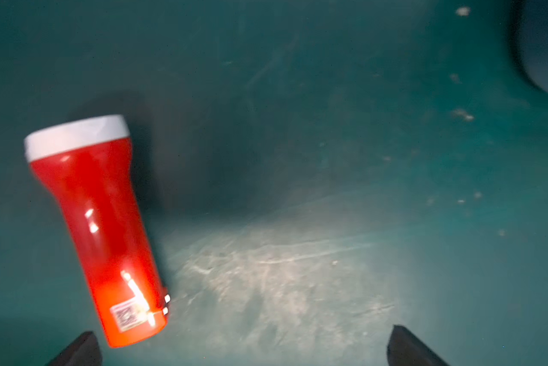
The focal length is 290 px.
Which direction along the image's vertical axis must the gripper shift to point at the red flashlight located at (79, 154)? up
Advance the TCP 3 centimeters along its approach direction: would it remain short of the red flashlight? Write 1 for yes and 0 for no. 1
Side of the red flashlight with respect to the end effector: left or right? left
